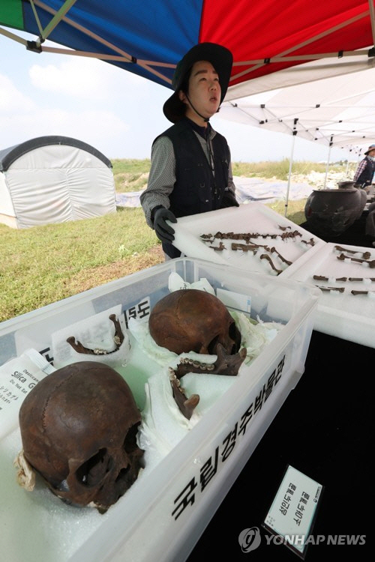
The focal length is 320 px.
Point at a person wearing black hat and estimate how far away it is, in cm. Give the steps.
Pixel: (191, 146)
Edges: (170, 257), (209, 43)
Apparent size = √((209 - 170)² + (257 - 43)²) = 218 px
Actual size ≈ 76.4 cm
Distance from the camera = focal length · actual size / apparent size = 320 · 76.4 / 218 = 112.1 cm
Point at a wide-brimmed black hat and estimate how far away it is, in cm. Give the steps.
Pixel: (186, 64)
Edges: (163, 112), (223, 46)
Apparent size = √((223 - 163)² + (112 - 46)²) = 89 px
Actual size ≈ 30.8 cm
Distance from the camera = focal length · actual size / apparent size = 320 · 30.8 / 89 = 110.7 cm
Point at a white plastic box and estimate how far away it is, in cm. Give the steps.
Pixel: (259, 234)
Edges: (174, 228), (324, 243)
Apparent size = √((324 - 174)² + (243 - 228)²) = 151 px
Actual size ≈ 54.1 cm
Distance from the camera = focal length · actual size / apparent size = 320 · 54.1 / 151 = 114.6 cm
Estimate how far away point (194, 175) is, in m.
1.144
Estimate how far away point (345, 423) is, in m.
0.617
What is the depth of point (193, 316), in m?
0.635
